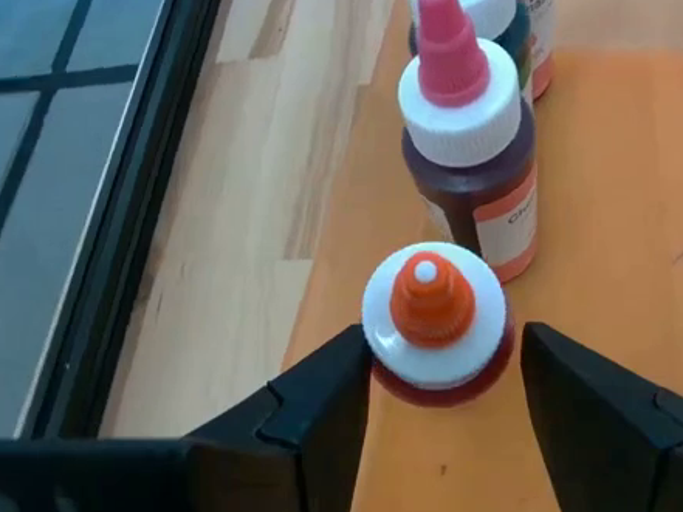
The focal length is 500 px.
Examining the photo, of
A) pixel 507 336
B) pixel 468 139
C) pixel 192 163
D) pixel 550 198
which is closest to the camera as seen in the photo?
pixel 507 336

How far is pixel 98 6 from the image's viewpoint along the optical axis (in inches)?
59.01

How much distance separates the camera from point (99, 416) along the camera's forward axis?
223 mm

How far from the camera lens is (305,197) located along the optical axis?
0.228 meters

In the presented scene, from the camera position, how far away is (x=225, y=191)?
0.246m

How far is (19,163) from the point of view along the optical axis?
53.84 inches

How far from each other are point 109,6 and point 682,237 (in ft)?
5.476

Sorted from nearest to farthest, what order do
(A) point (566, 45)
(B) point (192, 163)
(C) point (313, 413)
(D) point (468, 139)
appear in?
(C) point (313, 413) → (D) point (468, 139) → (A) point (566, 45) → (B) point (192, 163)

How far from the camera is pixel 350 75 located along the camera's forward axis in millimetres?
246

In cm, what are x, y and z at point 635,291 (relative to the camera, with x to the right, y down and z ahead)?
(10.3, 1.3, 16.5)

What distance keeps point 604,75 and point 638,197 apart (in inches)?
2.31

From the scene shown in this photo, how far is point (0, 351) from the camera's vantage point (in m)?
1.161

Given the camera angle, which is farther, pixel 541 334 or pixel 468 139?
pixel 468 139

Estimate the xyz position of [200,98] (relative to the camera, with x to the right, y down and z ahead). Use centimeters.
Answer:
(-7.3, -8.3, 27.6)

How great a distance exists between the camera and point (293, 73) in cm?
26.0

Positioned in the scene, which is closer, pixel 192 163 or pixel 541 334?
pixel 541 334

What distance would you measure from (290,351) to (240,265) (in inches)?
1.88

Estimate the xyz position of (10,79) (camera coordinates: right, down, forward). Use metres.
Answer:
(-0.912, -0.490, 1.512)

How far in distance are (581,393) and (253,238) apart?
17.7 centimetres

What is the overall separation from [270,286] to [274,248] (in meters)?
0.018

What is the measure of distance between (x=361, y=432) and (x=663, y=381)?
4.63 inches

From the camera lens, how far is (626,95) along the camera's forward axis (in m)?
0.192
